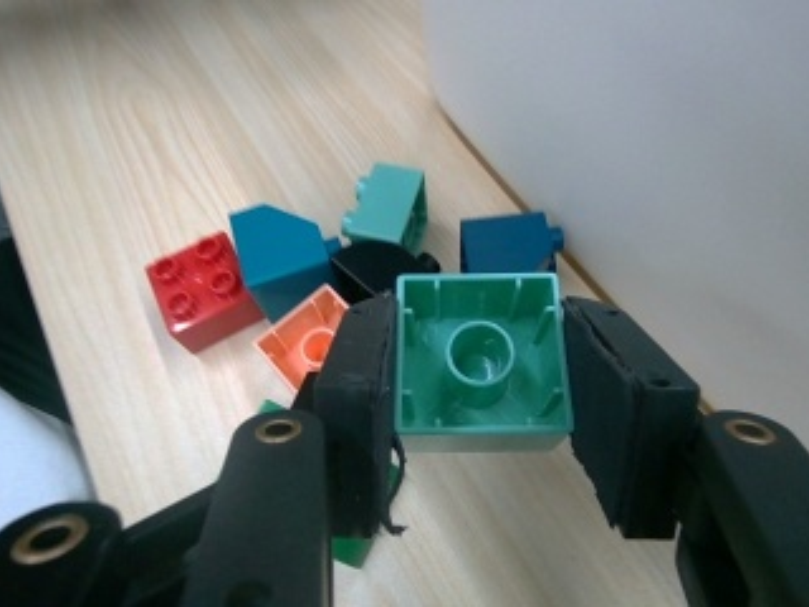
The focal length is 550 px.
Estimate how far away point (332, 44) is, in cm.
27.7
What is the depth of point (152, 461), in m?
0.184
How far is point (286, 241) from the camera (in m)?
0.185
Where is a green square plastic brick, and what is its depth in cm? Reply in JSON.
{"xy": [481, 395], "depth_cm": 9.7}
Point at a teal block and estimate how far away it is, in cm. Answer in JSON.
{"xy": [390, 218], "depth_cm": 18.7}
